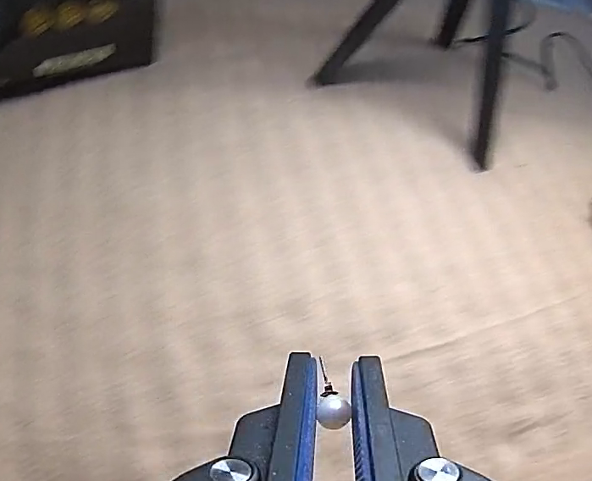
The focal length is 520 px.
In this image, the depth of the surface at [144, 360] is roughly 210 mm.
For the surface at [410, 214] versus the surface at [452, 35], the deeper object is the surface at [452, 35].
The range from the camera to the surface at [462, 241] is 272 mm.
In this image, the depth of the surface at [536, 52] is roughly 410 mm.
Looking through the camera, the surface at [498, 175] is about 309 mm away.
From the lens, the surface at [553, 199] is about 304 mm away.
Taking depth into account, the surface at [410, 214] and the surface at [452, 35] are 189 mm apart.
